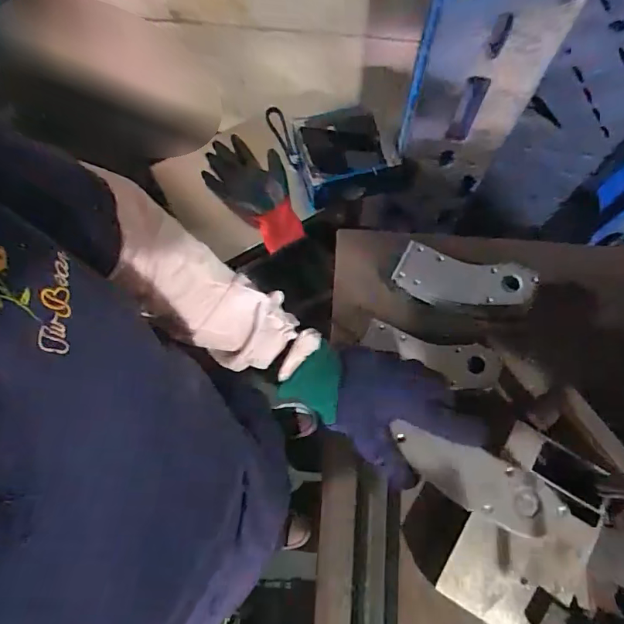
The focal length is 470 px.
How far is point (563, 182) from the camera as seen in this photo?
902 millimetres

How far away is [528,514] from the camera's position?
40.0cm

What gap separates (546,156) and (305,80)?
0.462 meters

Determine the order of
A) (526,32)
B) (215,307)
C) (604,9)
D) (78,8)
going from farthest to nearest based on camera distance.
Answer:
(78,8) > (604,9) > (526,32) > (215,307)

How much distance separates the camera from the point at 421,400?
435 millimetres

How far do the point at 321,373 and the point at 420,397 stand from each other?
96 millimetres

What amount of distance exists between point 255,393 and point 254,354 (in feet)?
0.120

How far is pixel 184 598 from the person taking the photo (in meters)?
0.298

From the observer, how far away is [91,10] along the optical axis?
30.31 inches

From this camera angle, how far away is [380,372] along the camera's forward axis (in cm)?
44.2

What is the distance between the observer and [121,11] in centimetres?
76.2

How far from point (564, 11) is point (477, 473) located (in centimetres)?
48.4

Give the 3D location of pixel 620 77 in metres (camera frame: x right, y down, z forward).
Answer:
(0.468, -0.355, 0.702)

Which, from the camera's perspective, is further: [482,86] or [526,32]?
[482,86]

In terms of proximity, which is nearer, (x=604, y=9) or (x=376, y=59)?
(x=604, y=9)

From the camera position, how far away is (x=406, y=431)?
1.401 ft

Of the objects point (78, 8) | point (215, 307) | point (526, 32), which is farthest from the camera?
point (78, 8)

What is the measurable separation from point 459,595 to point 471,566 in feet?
0.090

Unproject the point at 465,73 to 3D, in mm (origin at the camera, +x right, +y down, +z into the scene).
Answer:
(196, -302, 599)

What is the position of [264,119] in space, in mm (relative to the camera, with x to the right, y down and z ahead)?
(-84, -348, 875)

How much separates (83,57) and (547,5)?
0.734 metres

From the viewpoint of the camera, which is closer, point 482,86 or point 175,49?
point 482,86

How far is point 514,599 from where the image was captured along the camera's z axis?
42.2 cm
